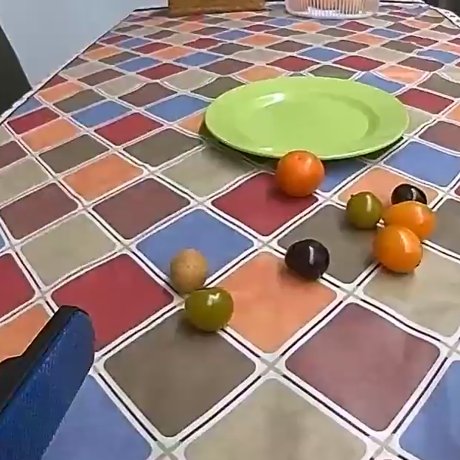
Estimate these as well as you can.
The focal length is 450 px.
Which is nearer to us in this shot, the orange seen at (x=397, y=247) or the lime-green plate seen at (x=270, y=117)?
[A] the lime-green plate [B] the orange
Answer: [B] the orange
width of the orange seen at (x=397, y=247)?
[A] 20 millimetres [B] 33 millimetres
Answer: [B] 33 millimetres
